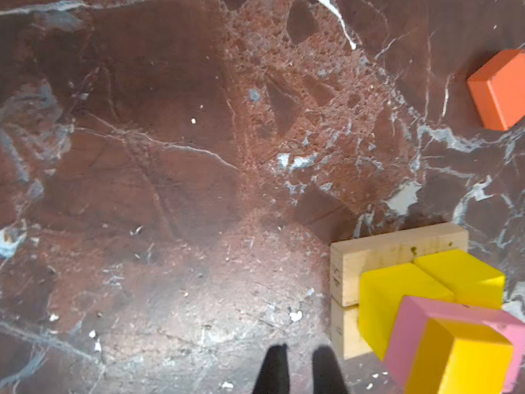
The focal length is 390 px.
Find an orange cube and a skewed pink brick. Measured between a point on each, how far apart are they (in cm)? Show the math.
Orange cube: at (503, 85), depth ≈ 20.2 cm
Skewed pink brick: at (419, 310), depth ≈ 14.8 cm
Gap across the image ≈ 10.6 cm
Depth gap = 20.2 - 14.8 = 5.4 cm
Total distance = √(gap across the image² + depth gap²) = √(10.6² + 5.4²) = 11.9 cm
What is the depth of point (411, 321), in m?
0.15
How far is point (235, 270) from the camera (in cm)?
17.6
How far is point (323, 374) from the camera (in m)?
0.08
